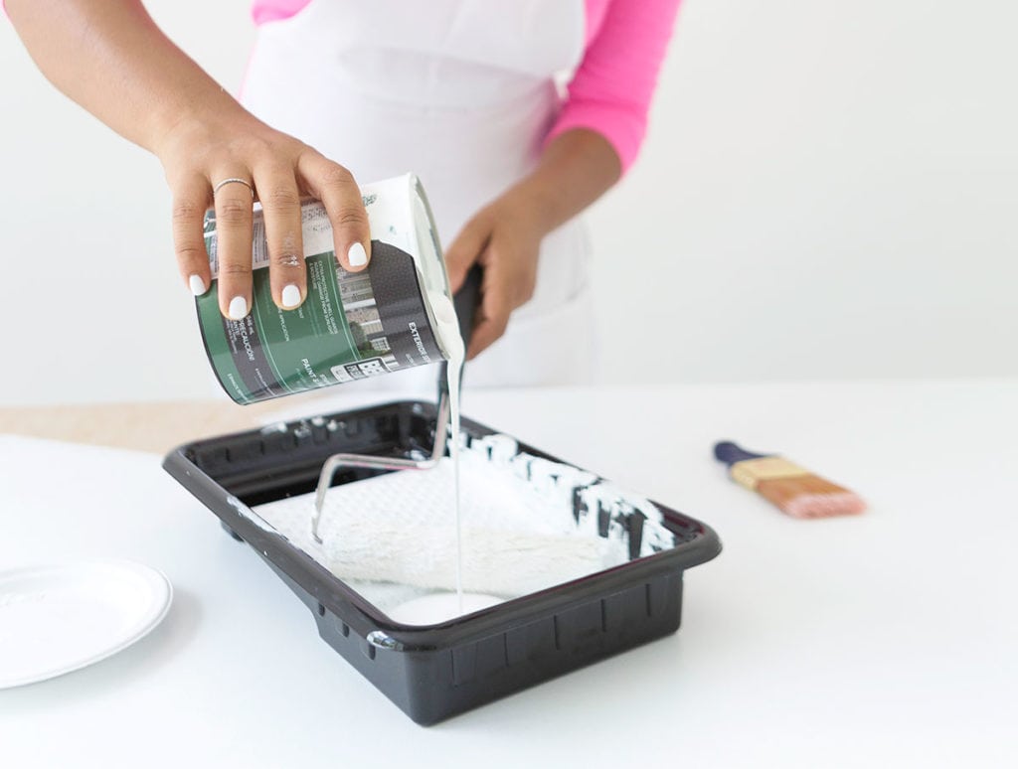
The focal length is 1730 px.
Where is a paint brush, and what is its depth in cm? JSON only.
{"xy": [787, 483], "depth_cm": 116.6}
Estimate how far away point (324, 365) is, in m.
0.943
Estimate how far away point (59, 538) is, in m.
1.111
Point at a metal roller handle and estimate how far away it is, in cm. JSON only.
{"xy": [441, 425], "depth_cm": 114.6}
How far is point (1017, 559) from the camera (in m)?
1.078
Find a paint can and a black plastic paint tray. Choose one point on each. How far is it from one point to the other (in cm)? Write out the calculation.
Paint can: pixel (337, 304), depth ≈ 92.5 cm
Black plastic paint tray: pixel (456, 642), depth ≈ 87.7 cm
Difference in the image plane ≈ 18.5 cm
Depth difference = 92.5 − 87.7 = 4.8 cm
Total distance = √(difference in the image plane² + depth difference²) = √(18.5² + 4.8²) = 19.1 cm
